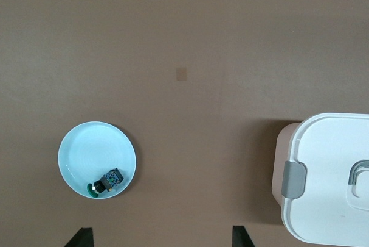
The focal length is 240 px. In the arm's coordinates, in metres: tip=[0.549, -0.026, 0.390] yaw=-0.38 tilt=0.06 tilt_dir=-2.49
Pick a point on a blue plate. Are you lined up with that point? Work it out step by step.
Blue plate: at (90, 149)
Spot straight below the gripper: (180, 145)
Offset right in the picture: about -0.216 m
Offset up in the picture: about -0.008 m
Picture right, in the arm's axes = (cos(yaw), sin(yaw)) = (cos(-0.38), sin(-0.38)) = (0.929, -0.371)
Picture up, in the arm's axes = (-sin(yaw), cos(yaw)) = (0.371, 0.929)
Move = offset right * picture right + offset up * picture up = -0.216 * (0.929, -0.371) + (-0.008) * (0.371, 0.929) = (-0.204, 0.073) m
Goal = tip + move = (0.549, -0.026) + (-0.204, 0.073) = (0.345, 0.047) m
Distance to move = sqrt((-0.204)^2 + 0.073^2) = 0.217 m
Lined up (within 0.02 m)? 0.217 >= 0.02, so no
